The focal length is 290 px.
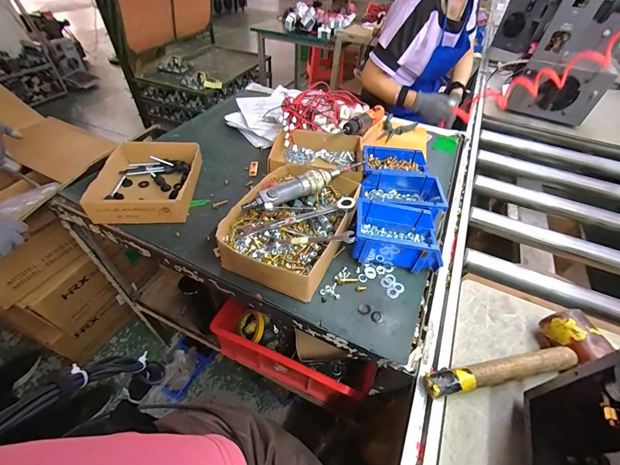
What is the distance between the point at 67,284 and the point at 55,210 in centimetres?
38.7

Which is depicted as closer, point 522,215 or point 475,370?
point 475,370

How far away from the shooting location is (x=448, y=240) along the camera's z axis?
60.5 centimetres

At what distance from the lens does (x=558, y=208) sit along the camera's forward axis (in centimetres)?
72.5

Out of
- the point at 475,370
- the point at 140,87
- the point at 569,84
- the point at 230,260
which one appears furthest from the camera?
the point at 140,87

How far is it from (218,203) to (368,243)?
327 millimetres

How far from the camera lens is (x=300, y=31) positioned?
1738 mm

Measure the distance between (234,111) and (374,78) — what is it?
0.500m

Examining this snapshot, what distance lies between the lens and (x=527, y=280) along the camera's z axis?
567mm

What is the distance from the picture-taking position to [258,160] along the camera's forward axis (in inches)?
28.74

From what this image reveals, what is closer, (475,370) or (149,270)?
(475,370)

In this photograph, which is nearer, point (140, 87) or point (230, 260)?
point (230, 260)

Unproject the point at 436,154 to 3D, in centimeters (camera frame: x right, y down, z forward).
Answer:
(34.1, -21.1, 77.2)

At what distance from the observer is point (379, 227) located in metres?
0.556

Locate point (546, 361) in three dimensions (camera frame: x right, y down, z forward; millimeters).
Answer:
(325, 177, 395)

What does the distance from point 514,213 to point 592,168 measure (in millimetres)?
256

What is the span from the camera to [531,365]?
0.390 metres

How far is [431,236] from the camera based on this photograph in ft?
1.761

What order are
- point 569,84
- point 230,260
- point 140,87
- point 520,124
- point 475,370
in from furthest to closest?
point 140,87, point 520,124, point 569,84, point 230,260, point 475,370

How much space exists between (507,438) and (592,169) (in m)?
1.006

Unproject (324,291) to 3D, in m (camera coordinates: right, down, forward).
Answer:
(0.025, 0.098, 0.477)

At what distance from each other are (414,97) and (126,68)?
1739 mm

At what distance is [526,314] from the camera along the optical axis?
0.493 m
